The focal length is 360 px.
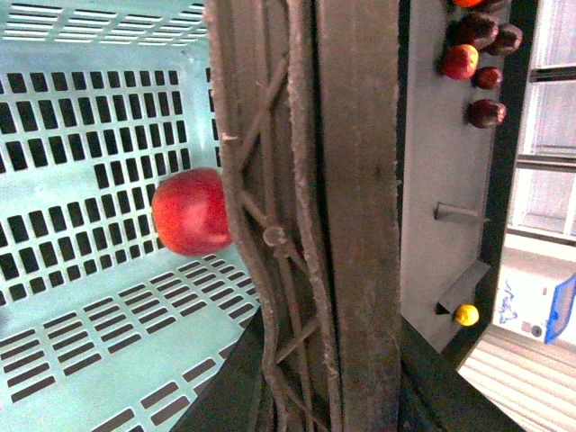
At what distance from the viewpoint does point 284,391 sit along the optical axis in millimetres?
71

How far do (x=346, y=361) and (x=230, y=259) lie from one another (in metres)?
0.301

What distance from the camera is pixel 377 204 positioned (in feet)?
0.218

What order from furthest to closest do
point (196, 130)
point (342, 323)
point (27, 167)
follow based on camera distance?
point (196, 130), point (27, 167), point (342, 323)

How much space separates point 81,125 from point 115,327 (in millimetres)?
161

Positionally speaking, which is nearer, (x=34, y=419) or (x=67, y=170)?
(x=34, y=419)

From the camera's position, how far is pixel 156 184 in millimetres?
326

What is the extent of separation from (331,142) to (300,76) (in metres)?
0.012

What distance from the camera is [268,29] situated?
62mm

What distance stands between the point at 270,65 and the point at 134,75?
0.275 metres

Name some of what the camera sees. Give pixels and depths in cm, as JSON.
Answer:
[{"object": "apple", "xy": [192, 212], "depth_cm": 30.9}]

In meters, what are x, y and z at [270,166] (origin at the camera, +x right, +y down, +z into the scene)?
(-0.003, -0.010, 0.067)

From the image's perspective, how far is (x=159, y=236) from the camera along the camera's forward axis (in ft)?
1.061

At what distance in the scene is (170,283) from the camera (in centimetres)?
33.1

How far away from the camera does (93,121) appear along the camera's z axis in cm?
28.2

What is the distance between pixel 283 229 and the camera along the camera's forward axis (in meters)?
0.070

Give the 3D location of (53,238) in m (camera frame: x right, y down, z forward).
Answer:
(-0.187, 0.016, 0.284)
